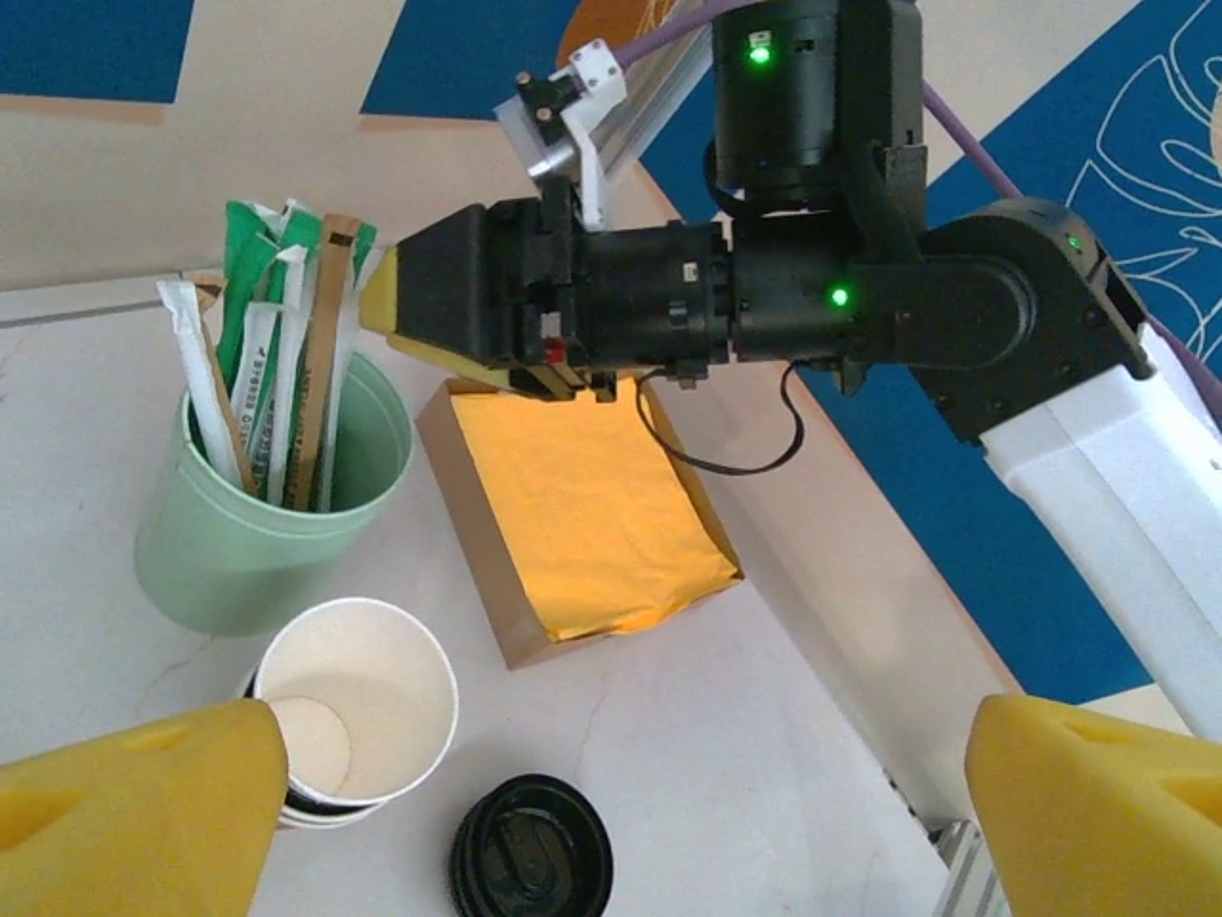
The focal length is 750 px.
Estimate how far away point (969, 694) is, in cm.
68.1
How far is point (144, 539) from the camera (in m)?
0.40
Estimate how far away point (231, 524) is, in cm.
32.9
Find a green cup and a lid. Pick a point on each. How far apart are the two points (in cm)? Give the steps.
Green cup: pixel (231, 564), depth ~ 35.6 cm
Lid: pixel (531, 849), depth ~ 43.2 cm
Gap in the image plane ~ 22.1 cm
Depth gap = 43.2 - 35.6 = 7.6 cm
Total distance = sqrt(gap in the image plane**2 + depth gap**2) = sqrt(22.1**2 + 7.6**2) = 23.4 cm
